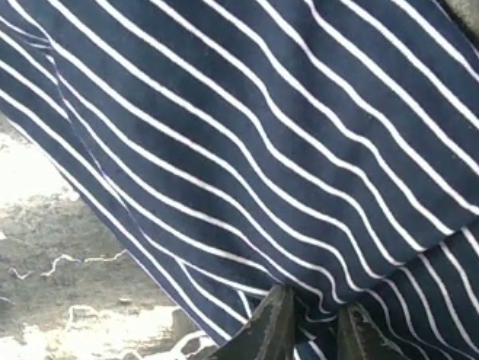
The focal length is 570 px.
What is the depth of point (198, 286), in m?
0.152
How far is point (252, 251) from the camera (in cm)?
14.1
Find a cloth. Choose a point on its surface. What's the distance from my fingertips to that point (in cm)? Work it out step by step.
Where the fingertips would meet: pixel (311, 311), depth ≈ 14.9 cm
Cloth: pixel (220, 51), depth ≈ 12.3 cm
Ahead = object depth - fingertip depth = 12.3 - 14.9 = -2.6 cm
Right of the fingertips ≈ -1.9 cm
Down from the fingertips ≈ -5.9 cm
Straight-line distance = √(ahead² + right² + down²) = √((-2.6)² + (-1.9)² + (-5.9)²) = 6.7 cm
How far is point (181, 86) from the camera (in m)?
0.126
